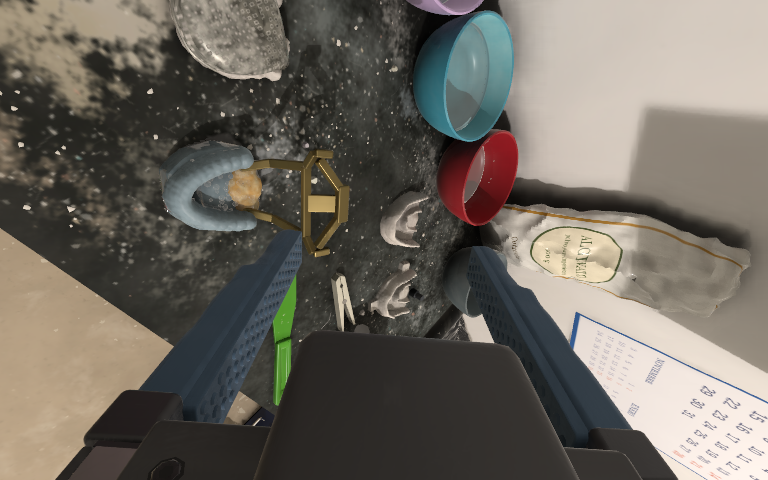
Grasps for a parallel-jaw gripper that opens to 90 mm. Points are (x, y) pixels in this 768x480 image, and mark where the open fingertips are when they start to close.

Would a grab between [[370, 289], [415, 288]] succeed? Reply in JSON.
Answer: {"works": false, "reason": "blocked"}

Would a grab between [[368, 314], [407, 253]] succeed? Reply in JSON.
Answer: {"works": false, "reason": "slips"}

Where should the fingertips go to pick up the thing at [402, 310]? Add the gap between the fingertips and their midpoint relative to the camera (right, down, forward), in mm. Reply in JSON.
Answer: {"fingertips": [[389, 320], [394, 267]], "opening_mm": 77, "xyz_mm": [10, 68, 427]}

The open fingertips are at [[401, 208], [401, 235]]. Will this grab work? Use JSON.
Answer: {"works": false, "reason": "too_narrow"}

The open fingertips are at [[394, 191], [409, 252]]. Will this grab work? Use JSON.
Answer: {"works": true}

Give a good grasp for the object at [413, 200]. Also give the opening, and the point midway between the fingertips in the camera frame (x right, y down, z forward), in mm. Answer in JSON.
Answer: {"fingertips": [[400, 250], [402, 190]], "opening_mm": 74, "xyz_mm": [20, -20, 390]}

